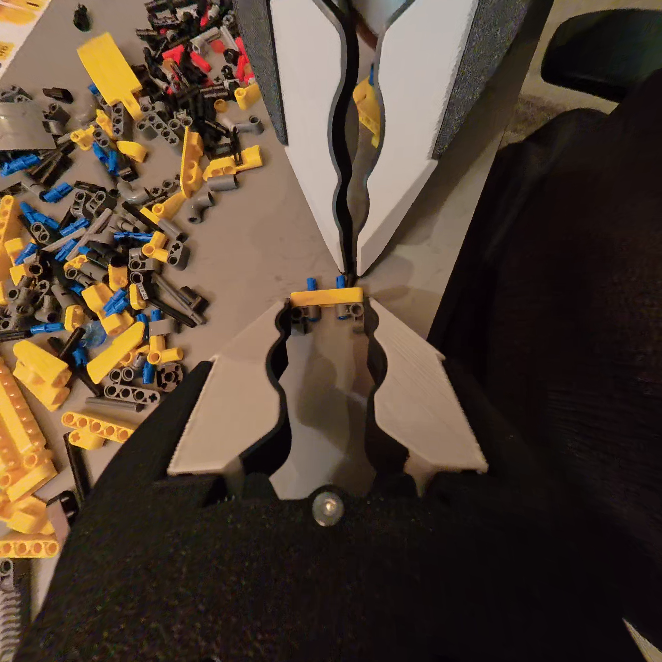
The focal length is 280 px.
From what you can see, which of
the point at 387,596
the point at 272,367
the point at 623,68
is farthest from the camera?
the point at 623,68

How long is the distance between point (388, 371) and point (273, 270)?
0.102 metres

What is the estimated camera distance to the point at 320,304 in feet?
0.498

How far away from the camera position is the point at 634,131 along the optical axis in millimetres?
166

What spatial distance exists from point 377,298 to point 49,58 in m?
0.290

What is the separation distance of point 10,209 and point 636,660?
299 millimetres

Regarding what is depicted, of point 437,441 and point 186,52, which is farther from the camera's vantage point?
point 186,52

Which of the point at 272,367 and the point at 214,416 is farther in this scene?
the point at 272,367

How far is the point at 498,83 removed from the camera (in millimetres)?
173

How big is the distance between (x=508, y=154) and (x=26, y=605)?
479 mm

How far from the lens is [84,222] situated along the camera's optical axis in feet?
0.562

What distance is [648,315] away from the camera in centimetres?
12.5

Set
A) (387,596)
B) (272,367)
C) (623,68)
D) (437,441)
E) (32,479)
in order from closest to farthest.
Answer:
(387,596) < (437,441) < (272,367) < (32,479) < (623,68)

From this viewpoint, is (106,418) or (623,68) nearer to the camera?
(106,418)

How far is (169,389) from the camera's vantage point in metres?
0.150

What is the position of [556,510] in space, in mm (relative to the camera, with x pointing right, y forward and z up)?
(45, 56, -36)

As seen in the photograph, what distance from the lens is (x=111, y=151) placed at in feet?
0.580

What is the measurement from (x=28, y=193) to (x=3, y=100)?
69 millimetres

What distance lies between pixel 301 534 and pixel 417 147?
0.395 ft

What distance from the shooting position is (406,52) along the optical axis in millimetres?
87

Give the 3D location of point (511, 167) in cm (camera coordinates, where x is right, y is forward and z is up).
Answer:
(17.1, 26.6, 15.5)

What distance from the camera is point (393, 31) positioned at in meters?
0.085

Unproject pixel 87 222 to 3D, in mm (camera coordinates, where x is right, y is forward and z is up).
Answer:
(-150, 172, 67)
